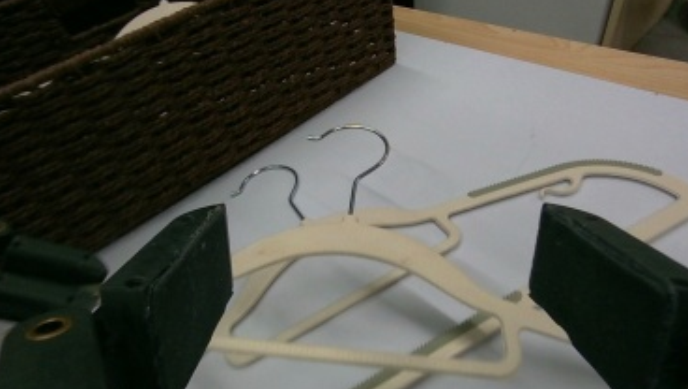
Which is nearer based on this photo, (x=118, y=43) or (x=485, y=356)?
(x=485, y=356)

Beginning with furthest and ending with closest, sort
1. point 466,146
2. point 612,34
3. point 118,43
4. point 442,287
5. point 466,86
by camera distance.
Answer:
1. point 612,34
2. point 466,86
3. point 466,146
4. point 118,43
5. point 442,287

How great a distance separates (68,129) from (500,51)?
40.0 centimetres

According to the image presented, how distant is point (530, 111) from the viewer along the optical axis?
325mm

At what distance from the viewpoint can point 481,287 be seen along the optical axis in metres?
0.222

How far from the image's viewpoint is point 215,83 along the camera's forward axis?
0.974 ft

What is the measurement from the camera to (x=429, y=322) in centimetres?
21.4

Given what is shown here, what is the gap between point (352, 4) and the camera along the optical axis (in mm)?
347

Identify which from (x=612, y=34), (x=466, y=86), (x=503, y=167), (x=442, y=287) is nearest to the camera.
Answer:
(x=442, y=287)

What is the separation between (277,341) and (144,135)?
0.167m

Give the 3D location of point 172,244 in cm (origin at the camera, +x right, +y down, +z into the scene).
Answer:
(-3.3, 1.0, 7.9)

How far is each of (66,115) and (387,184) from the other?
0.687 feet

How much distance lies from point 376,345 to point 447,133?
18.2 cm

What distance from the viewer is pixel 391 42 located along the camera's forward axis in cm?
39.7

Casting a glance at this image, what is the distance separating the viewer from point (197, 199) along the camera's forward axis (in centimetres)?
32.2

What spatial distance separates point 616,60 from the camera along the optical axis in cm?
38.8

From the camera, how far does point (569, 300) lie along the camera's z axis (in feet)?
0.286

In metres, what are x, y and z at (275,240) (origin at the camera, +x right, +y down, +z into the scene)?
(-0.044, 0.030, 0.264)

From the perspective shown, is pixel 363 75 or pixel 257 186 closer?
pixel 257 186

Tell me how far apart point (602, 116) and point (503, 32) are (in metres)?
0.208

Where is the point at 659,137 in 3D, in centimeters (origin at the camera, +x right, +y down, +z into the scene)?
(21.8, -3.9, 27.9)

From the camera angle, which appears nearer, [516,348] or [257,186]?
[516,348]

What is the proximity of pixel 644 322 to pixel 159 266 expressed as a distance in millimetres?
85
